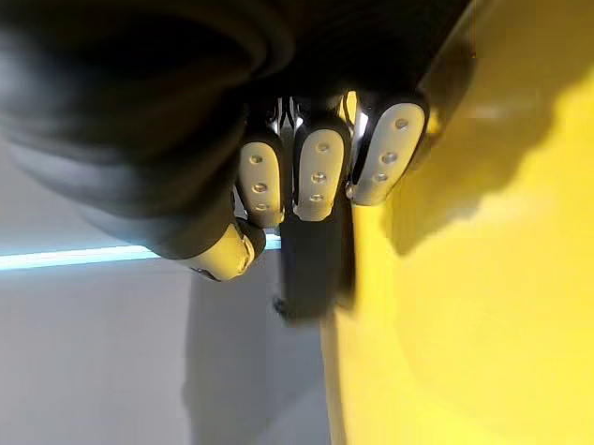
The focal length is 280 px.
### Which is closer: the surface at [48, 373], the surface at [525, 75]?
surface at [525, 75]

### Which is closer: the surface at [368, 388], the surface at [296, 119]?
surface at [296, 119]

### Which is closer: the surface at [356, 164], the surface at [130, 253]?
surface at [356, 164]

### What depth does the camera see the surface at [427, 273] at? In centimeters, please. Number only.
13.5

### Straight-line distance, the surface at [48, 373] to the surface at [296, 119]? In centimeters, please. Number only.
94.9

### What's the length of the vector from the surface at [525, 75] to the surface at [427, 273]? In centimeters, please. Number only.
8.4

